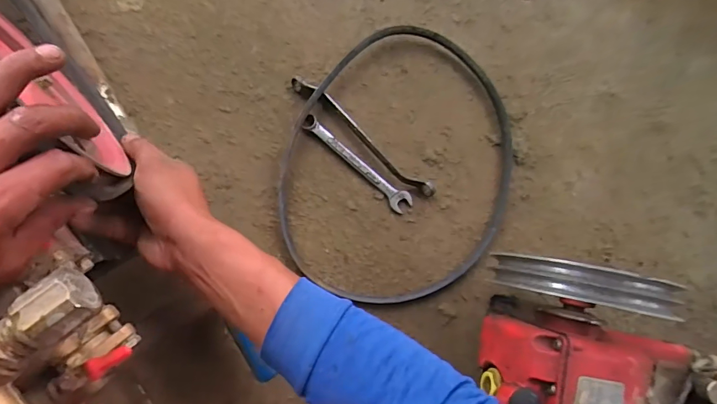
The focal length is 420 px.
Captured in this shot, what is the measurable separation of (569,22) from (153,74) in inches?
22.94

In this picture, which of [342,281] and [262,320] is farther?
[342,281]

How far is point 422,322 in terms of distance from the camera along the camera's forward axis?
55.1 centimetres

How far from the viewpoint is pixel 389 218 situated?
0.562m

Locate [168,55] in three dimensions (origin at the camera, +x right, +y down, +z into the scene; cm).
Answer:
(-24.1, -18.7, 53.9)

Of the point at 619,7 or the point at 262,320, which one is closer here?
the point at 262,320

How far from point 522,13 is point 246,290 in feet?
1.800

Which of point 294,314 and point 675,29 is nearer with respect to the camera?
point 294,314

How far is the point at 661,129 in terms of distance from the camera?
62.6 centimetres

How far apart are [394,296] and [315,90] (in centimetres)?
28.2

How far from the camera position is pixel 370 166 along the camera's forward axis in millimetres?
559

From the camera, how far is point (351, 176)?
1.837ft

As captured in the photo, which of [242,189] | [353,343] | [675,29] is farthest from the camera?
[675,29]

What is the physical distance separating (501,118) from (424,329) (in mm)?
302

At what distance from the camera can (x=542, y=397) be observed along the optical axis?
394 millimetres

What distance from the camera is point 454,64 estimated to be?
592 millimetres

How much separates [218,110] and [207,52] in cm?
7.7

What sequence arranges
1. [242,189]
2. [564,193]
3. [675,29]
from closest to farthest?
[242,189]
[564,193]
[675,29]

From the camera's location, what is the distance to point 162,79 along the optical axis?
0.537 m

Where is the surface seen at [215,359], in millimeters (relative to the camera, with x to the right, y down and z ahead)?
(-169, 185, 500)

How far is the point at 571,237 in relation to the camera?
1.932 feet

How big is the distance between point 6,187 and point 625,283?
0.460 metres

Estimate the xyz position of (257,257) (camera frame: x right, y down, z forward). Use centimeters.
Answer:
(-8.1, 4.4, 34.0)
